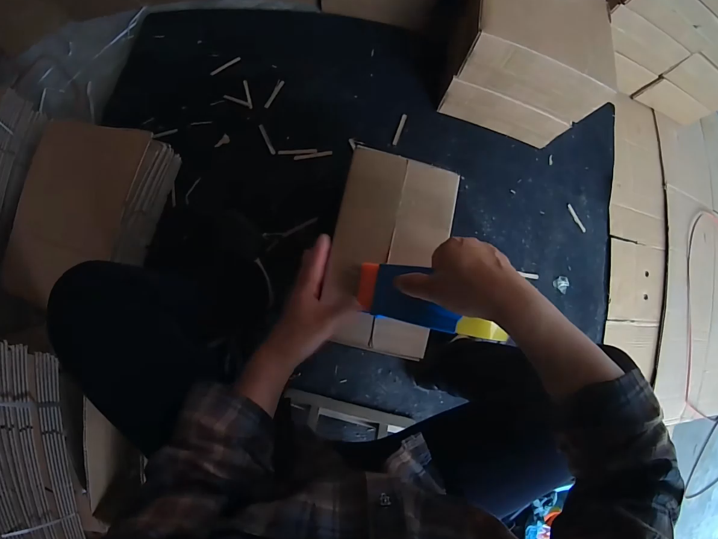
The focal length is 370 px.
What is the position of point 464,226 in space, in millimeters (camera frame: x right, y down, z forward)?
(212, -86, 727)

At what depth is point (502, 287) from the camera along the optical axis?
284mm

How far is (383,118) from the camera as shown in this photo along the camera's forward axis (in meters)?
0.724

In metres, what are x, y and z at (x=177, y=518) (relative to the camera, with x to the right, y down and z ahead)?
(-0.128, 0.174, 0.197)

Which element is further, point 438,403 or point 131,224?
point 438,403

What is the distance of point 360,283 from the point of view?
1.454 ft

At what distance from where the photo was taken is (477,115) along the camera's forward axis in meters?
0.659

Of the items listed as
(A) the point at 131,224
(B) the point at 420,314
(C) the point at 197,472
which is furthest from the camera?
(A) the point at 131,224

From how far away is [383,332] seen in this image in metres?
0.456

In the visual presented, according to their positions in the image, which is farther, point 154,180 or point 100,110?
point 100,110

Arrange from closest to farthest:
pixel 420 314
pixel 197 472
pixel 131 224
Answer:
pixel 197 472 < pixel 420 314 < pixel 131 224

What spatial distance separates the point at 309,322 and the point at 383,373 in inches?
14.00

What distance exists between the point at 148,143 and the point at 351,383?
0.594 metres

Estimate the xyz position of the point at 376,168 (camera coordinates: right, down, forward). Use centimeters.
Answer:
(2.3, -13.1, 46.9)

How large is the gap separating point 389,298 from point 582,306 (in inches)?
22.64

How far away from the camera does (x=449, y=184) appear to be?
46.8 centimetres

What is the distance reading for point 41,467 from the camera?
14.76 inches

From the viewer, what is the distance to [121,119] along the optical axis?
686 mm

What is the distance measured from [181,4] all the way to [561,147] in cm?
101.4

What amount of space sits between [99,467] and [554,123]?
3.297ft

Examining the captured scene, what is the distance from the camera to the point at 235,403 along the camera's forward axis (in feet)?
1.084

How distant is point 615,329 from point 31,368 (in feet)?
3.880

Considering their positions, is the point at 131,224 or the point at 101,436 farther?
the point at 131,224
